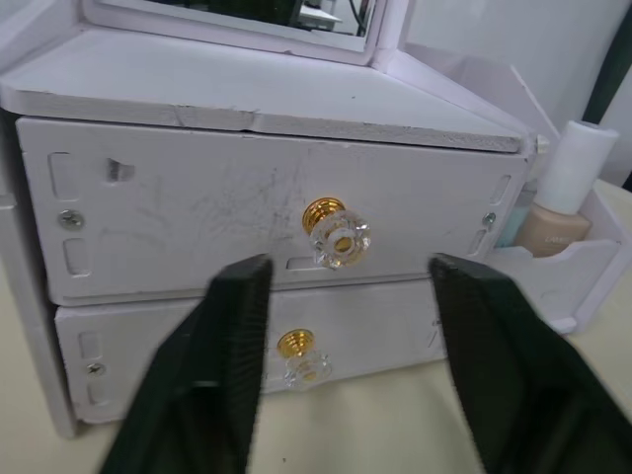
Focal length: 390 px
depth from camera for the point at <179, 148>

The point at <179, 148> sits about 10.0 cm away.

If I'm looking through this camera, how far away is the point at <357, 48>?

Approximately 22.8 cm.

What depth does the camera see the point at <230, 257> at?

Its depth is about 12.1 cm.

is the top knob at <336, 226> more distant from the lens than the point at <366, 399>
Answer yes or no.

No

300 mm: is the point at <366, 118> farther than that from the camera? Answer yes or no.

No

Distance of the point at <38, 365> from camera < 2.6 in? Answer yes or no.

No

